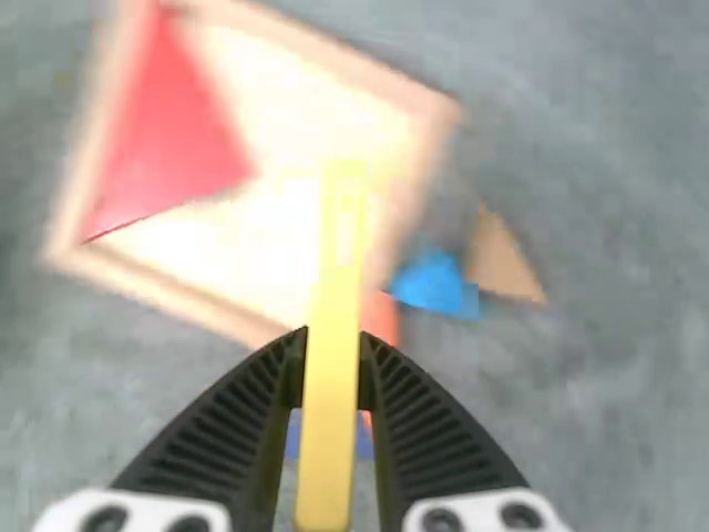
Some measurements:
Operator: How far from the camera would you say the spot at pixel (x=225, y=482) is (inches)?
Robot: Around 3.2 in.
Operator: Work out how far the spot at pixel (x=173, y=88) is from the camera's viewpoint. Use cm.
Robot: The depth is 18.5 cm.
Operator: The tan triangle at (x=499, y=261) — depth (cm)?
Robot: 20.9 cm, roughly.
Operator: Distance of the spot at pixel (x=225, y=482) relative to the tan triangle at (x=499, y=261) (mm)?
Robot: About 154 mm.
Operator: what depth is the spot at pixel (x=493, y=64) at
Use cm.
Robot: The camera is 19.8 cm from the spot at pixel (x=493, y=64).
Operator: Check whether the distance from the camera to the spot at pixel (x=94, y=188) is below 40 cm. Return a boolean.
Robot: true
